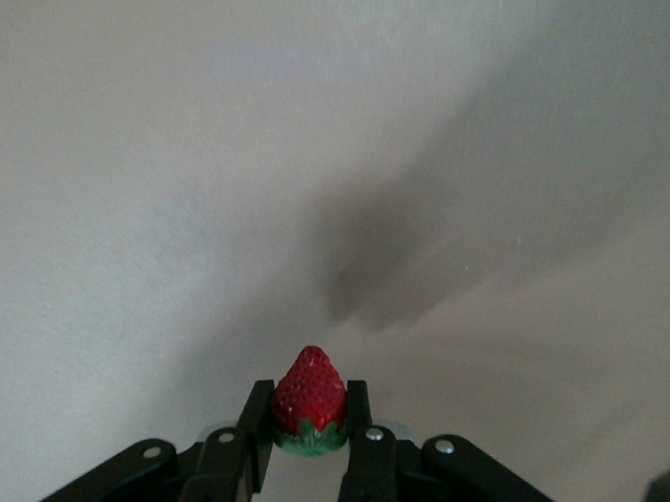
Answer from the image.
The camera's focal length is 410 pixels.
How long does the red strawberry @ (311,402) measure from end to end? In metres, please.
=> 0.038
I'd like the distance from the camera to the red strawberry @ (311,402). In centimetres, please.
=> 13.7
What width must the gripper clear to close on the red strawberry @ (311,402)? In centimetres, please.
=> 2.6
